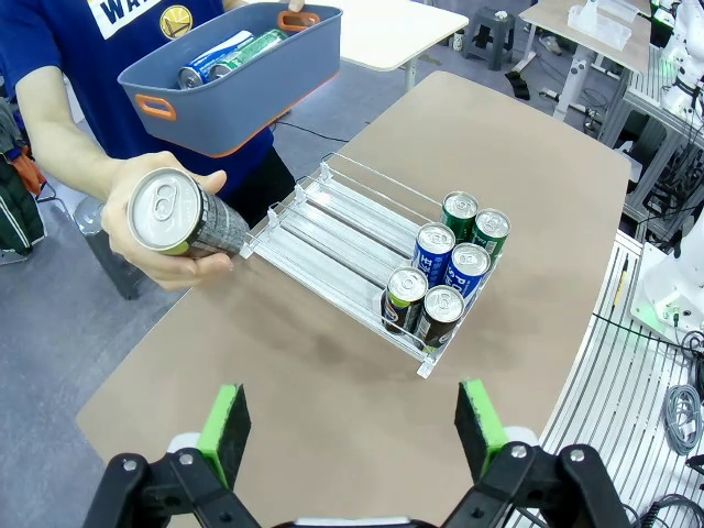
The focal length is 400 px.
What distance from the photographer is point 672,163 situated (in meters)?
1.740

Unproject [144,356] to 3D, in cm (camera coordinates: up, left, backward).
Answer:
(-14.7, 34.0, -57.2)

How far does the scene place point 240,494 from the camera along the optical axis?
18.35 inches

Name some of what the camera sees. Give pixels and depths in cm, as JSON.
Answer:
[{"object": "dark can", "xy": [182, 218], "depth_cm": 27.8}, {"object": "blue-grey bin", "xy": [186, 114], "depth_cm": 40.9}]

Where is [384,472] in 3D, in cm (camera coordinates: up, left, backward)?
(-27.7, -4.2, -48.4)

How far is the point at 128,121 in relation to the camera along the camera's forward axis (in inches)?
21.37

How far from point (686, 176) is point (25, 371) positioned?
150.04 inches

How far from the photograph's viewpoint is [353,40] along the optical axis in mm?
1123

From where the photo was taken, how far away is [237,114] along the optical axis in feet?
1.399

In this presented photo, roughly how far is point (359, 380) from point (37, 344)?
6.050 ft

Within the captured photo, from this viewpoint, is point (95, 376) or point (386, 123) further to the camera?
point (95, 376)

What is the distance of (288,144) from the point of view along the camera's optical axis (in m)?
2.189

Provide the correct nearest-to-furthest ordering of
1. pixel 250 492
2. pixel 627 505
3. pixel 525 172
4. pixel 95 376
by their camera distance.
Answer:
pixel 250 492, pixel 627 505, pixel 525 172, pixel 95 376

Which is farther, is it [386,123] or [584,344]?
[386,123]

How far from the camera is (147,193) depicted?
273 millimetres

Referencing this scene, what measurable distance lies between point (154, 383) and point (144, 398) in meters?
0.030

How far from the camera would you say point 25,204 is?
1578 mm

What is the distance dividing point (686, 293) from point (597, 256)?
26.8cm
